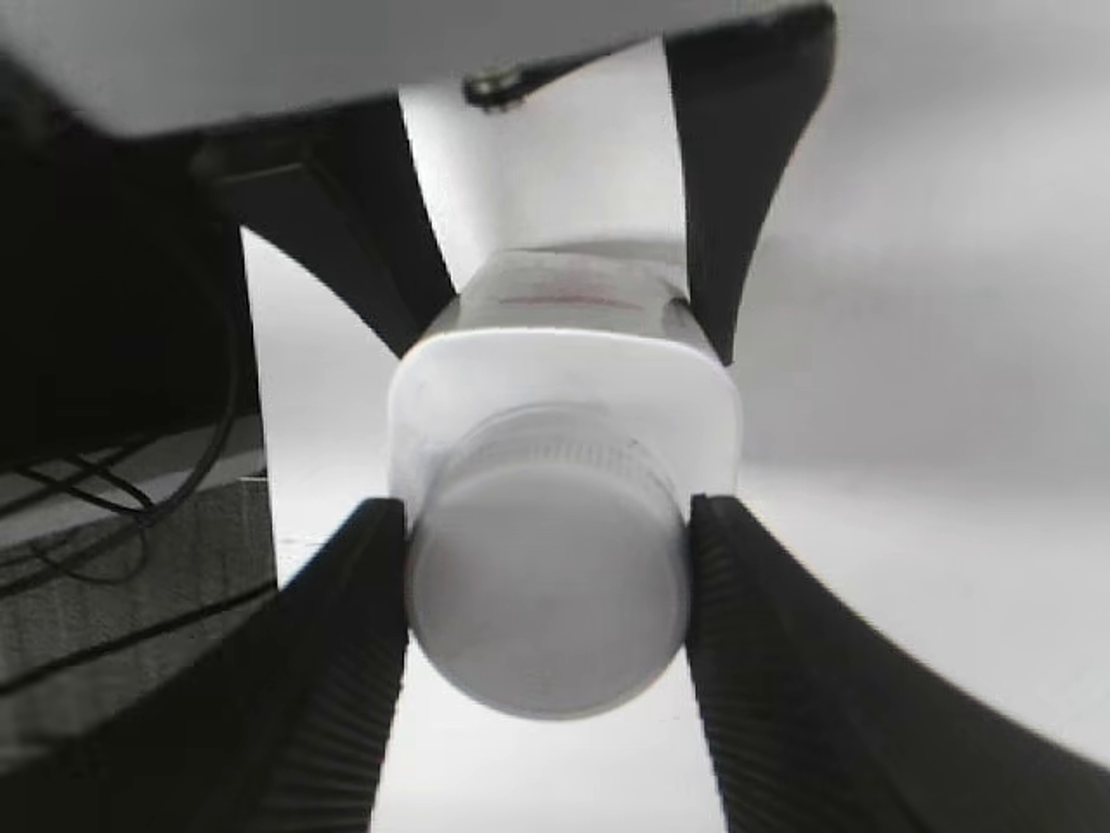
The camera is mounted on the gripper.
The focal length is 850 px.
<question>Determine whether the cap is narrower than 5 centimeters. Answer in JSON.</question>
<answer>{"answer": true}</answer>
